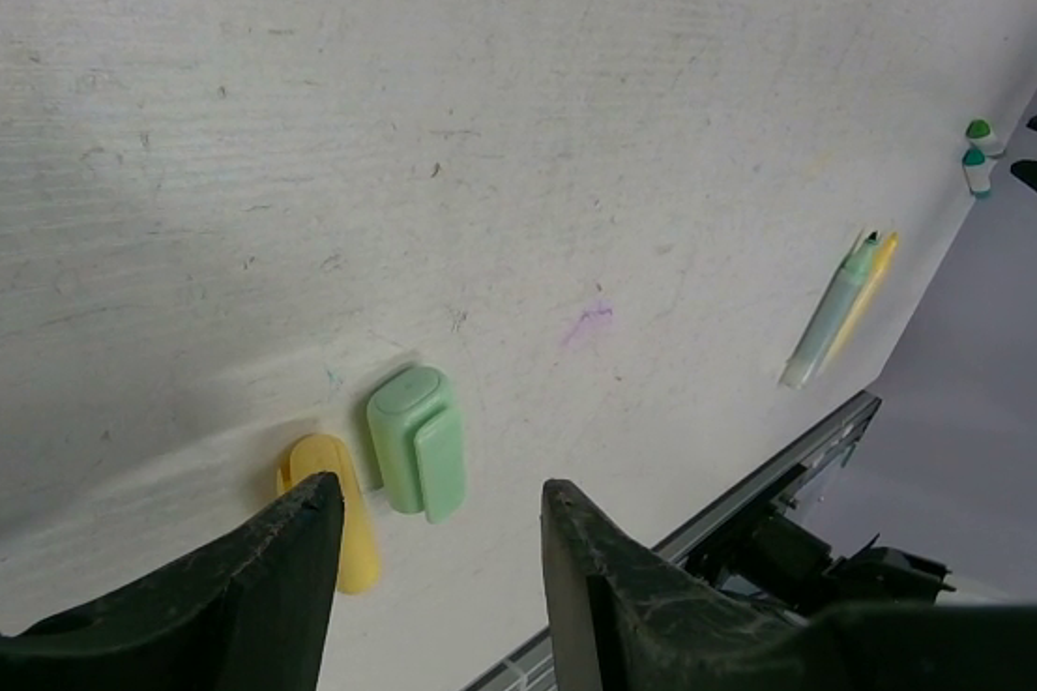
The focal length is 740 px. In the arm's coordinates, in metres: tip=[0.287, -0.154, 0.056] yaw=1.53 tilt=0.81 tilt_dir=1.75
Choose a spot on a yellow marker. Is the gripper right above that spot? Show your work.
Yellow marker: pixel (319, 452)
Spot straight below the gripper: (312, 398)
Error right in the picture ≈ -0.006 m
Error up in the picture ≈ -0.008 m
Picture right, in the arm's axes = (cos(yaw), sin(yaw)) = (cos(1.53), sin(1.53)) = (0.041, 0.999)
Picture up, in the arm's axes = (-sin(yaw), cos(yaw)) = (-0.999, 0.041)
Move = error right * picture right + error up * picture up = -0.006 * (0.041, 0.999) + (-0.008) * (-0.999, 0.041) = (0.008, -0.006) m
Target = tip + move = (0.287, -0.154) + (0.008, -0.006) = (0.295, -0.160) m
Distance to move = sqrt(0.008^2 + (-0.006)^2) = 0.010 m
Lined up (within 0.02 m)? 0.010 < 0.02, so yes
